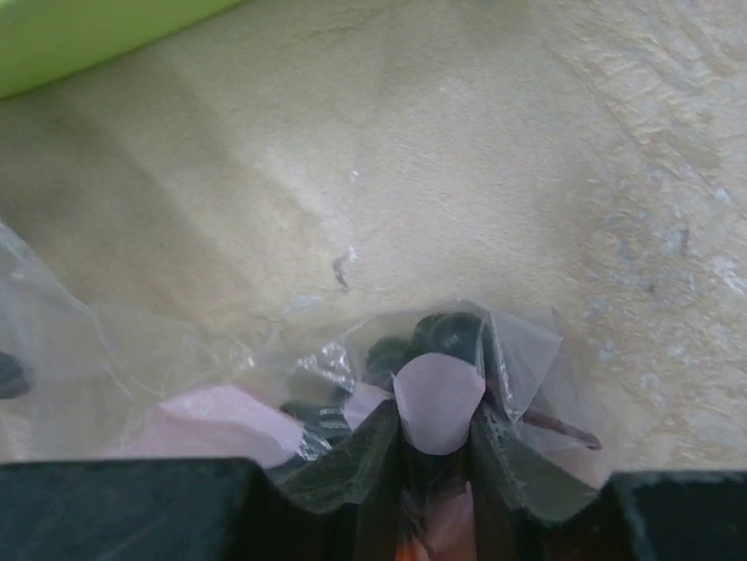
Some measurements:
the green tray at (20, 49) left or right of hand: left
